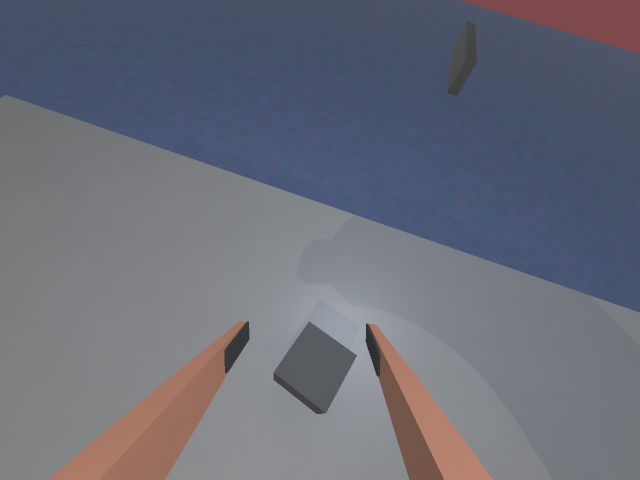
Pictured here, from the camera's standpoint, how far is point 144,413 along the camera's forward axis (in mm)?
75

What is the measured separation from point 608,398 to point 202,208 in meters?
0.490

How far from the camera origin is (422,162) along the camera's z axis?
149.5cm

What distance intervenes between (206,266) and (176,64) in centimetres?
190.2

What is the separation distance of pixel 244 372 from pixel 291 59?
215.4cm

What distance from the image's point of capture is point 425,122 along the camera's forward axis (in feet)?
5.632

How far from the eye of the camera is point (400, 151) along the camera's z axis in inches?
59.83

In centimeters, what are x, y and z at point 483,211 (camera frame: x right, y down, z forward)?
(80.9, -14.1, 135.6)

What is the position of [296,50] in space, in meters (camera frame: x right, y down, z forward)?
(-0.170, -1.372, 1.985)

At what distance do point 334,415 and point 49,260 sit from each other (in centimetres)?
31.7

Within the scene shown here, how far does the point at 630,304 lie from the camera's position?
3.858 feet

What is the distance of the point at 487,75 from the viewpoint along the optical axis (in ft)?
7.322

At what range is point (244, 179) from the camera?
0.373 meters

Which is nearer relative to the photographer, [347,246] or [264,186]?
[347,246]

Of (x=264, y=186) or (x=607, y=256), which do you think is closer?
(x=264, y=186)

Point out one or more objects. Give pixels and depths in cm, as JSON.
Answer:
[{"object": "block", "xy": [314, 368], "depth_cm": 21.4}]

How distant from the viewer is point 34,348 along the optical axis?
23.4 cm
